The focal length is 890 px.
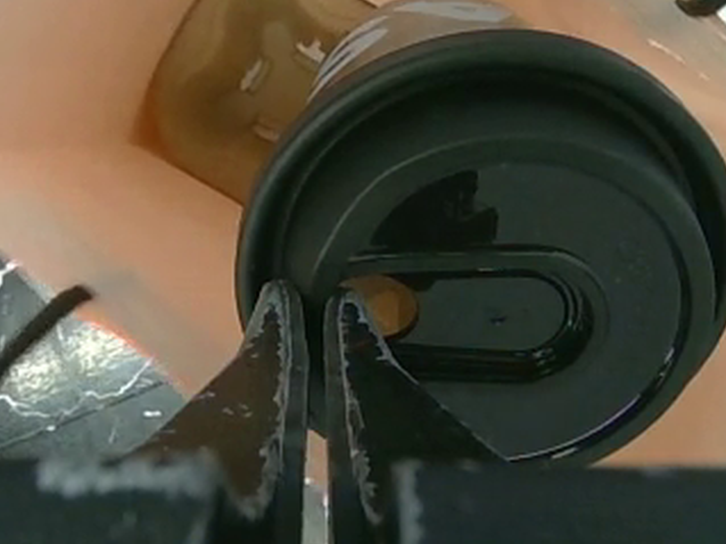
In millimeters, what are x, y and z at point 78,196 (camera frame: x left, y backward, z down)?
(85, -261, -22)

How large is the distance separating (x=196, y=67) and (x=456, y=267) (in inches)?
11.45

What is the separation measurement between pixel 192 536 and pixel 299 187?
0.362ft

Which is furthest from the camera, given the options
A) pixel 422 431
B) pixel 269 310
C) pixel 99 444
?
pixel 99 444

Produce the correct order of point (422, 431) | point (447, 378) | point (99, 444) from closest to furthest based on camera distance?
point (422, 431)
point (447, 378)
point (99, 444)

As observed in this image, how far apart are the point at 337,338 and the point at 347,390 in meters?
0.020

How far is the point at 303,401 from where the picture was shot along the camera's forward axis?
9.6 cm

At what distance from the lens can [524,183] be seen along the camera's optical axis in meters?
0.135

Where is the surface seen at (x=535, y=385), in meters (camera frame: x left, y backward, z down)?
(-0.028, -0.151, 0.019)

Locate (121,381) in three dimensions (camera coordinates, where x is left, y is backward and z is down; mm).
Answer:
(126, -467, 56)

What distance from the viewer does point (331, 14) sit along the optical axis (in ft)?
1.298

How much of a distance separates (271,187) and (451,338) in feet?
0.128

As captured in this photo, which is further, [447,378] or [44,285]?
[44,285]

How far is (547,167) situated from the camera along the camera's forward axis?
134 millimetres

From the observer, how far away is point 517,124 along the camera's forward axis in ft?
0.435

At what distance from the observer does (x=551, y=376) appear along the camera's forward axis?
5.95 inches

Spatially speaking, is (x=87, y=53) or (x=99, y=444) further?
(x=99, y=444)

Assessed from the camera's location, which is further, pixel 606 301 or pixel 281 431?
pixel 606 301

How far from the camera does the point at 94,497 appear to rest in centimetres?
3.4

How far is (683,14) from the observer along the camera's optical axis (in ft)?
0.598

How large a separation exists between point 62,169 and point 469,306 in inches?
6.98

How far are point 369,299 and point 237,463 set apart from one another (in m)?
0.068

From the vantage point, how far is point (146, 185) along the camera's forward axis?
13.20 inches
